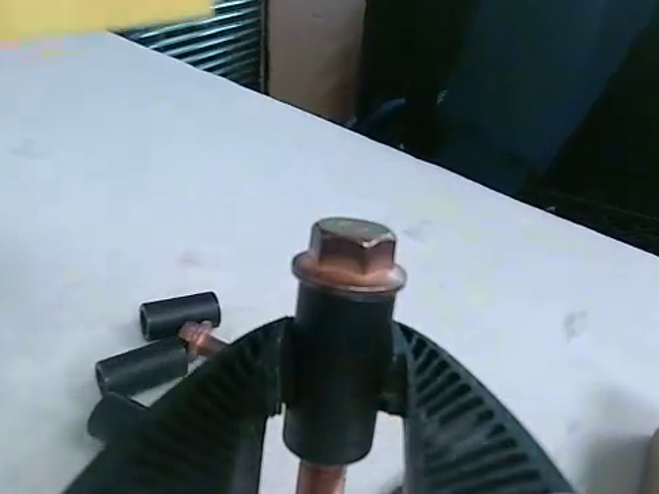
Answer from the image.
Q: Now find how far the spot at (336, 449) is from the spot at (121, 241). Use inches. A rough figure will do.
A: 10 in
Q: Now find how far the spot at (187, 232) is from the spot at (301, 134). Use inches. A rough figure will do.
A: 6 in
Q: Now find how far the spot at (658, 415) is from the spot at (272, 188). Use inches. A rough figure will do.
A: 10 in
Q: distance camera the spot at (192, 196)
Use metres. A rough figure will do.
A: 0.39 m
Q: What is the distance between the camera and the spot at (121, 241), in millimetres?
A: 340 mm
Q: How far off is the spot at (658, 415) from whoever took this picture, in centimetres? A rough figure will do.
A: 30 cm
